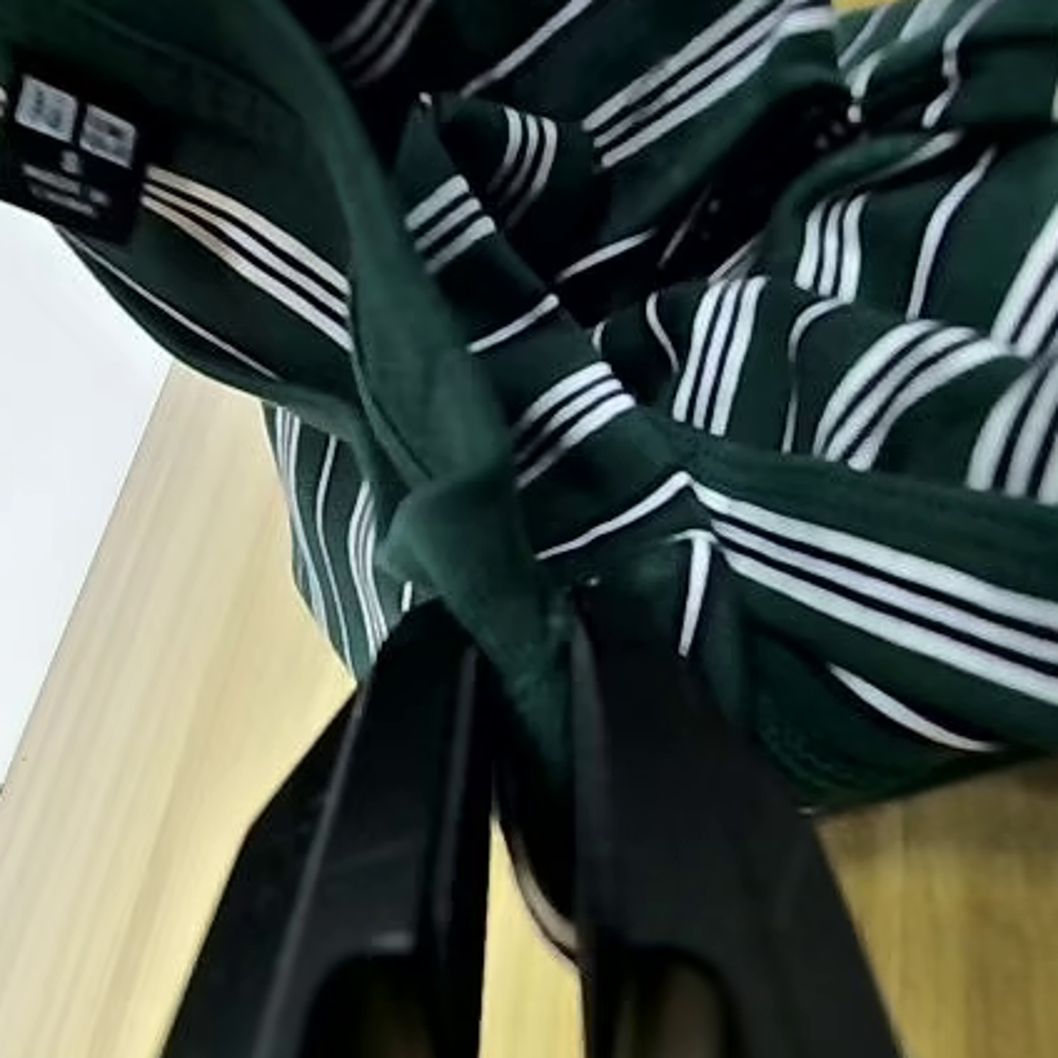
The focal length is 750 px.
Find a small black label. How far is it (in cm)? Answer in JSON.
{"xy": [73, 150], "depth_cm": 9.7}
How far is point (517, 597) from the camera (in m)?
0.082
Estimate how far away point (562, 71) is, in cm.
12.3
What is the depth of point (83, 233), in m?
0.098
